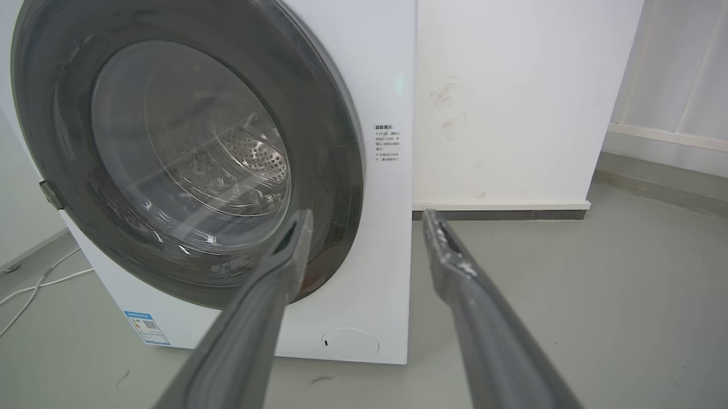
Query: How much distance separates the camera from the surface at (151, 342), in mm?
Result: approx. 643 millimeters
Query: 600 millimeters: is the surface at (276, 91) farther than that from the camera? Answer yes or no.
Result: no
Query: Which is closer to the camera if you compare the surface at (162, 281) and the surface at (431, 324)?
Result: the surface at (162, 281)
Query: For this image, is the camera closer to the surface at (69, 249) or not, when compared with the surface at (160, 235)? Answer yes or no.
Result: no
